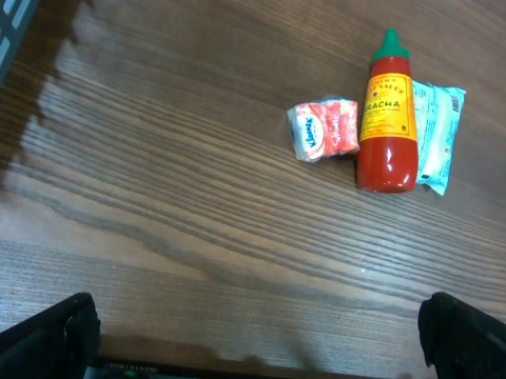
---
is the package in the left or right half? right
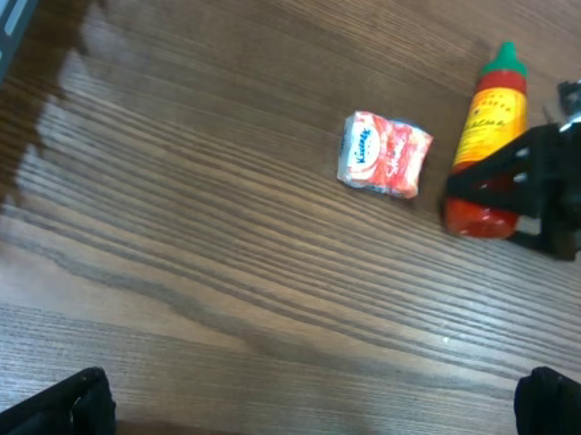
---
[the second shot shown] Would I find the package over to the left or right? right
